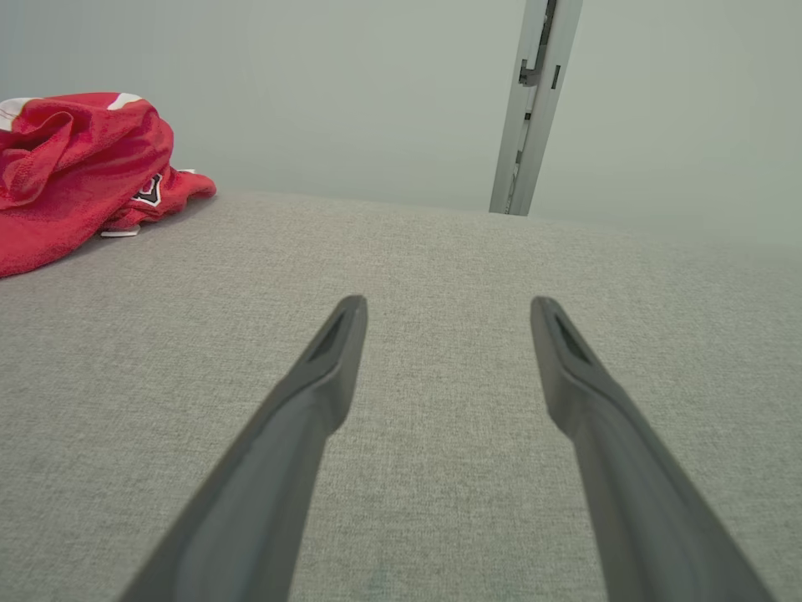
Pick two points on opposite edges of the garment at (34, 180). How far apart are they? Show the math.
Physical span ~ 12.5 cm
Opposite edges: (8, 99), (61, 259)
Span in pixels = sqrt((61 - 8)**2 + (259 - 99)**2) = 169 px
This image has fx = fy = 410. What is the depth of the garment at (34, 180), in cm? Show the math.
Distance from the camera = focal length * physical span / span in pixels = 410 * 12.5 / 169 = 30.3 cm
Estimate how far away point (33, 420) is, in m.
0.192
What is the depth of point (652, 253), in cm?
40.3
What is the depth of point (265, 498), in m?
0.061
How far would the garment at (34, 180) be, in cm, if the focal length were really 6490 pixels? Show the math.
Distance from the camera = focal length * physical span / span in pixels = 6490 * 12.5 / 169 = 480.0 cm
